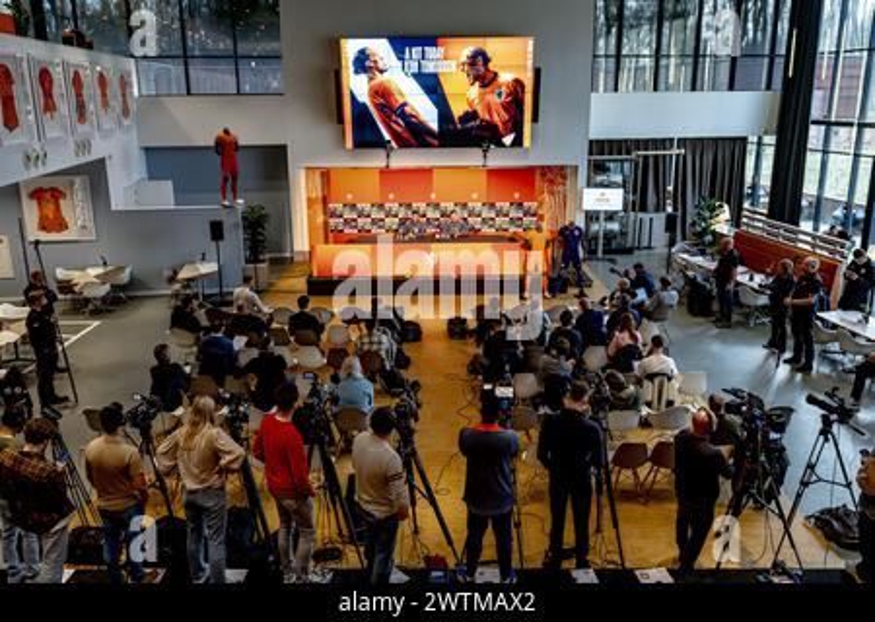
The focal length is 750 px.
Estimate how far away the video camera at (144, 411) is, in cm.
605.1
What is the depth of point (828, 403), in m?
5.891
